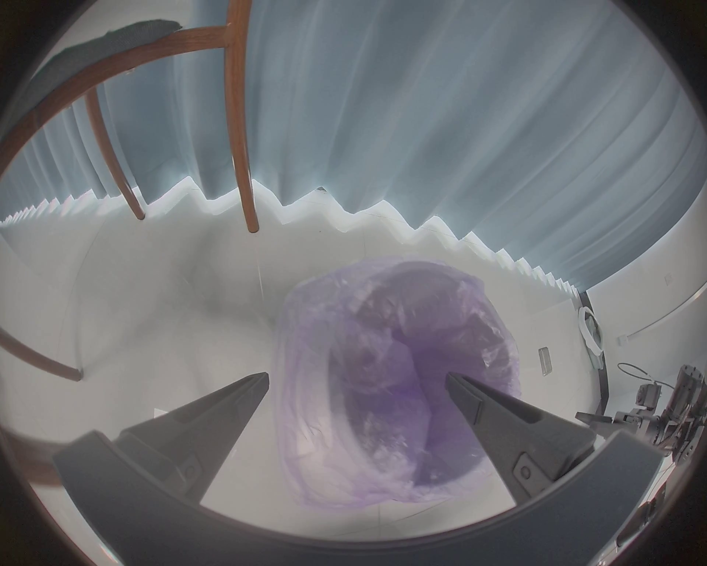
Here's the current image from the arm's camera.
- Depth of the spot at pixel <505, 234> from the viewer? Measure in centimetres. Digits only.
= 60.2
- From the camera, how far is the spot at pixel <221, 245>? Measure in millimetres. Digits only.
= 391
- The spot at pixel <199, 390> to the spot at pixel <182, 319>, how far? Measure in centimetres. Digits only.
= 14.2
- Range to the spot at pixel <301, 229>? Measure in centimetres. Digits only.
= 48.1
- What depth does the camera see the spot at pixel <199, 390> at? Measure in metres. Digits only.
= 0.255
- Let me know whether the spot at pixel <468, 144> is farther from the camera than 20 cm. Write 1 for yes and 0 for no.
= 1
